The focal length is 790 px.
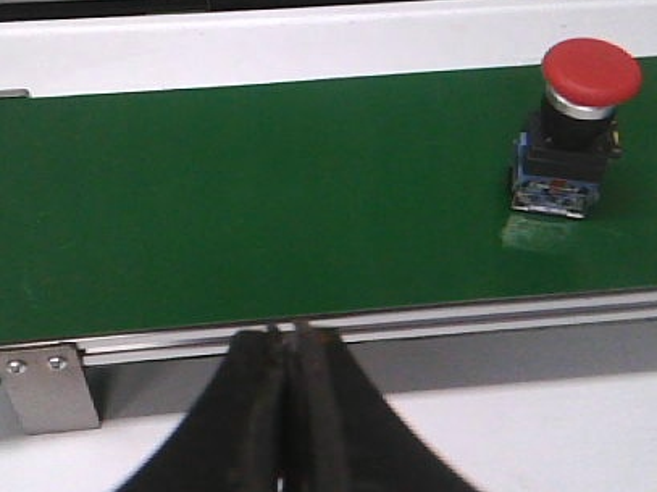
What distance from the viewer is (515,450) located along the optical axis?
1.203ft

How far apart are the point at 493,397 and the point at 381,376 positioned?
0.172 feet

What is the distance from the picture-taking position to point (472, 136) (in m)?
0.395

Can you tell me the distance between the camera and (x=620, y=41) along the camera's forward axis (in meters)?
0.560

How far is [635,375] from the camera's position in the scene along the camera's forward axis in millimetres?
394

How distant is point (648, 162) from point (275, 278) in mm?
190

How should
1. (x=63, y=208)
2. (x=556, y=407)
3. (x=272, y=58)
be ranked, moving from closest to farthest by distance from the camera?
(x=63, y=208) < (x=556, y=407) < (x=272, y=58)

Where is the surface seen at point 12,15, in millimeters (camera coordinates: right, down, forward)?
(-227, -165, 550)

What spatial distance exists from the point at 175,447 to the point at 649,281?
0.983 ft

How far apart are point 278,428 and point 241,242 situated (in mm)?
248

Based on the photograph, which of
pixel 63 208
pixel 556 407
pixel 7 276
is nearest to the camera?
pixel 7 276

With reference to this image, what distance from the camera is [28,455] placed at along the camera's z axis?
352mm

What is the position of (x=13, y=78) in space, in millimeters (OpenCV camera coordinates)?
(-208, -111, 508)

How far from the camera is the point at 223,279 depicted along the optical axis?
1.092 feet

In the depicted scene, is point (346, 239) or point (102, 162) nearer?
point (346, 239)

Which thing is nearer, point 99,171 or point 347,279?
point 347,279

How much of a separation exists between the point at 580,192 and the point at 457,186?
53 millimetres

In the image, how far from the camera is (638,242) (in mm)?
356

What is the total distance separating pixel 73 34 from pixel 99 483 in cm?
32.6

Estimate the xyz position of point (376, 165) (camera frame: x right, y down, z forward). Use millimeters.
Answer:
(23, -39, 379)

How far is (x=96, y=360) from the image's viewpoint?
0.320 metres

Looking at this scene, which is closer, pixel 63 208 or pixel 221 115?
pixel 63 208

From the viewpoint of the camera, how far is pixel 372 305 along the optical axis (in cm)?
32.9
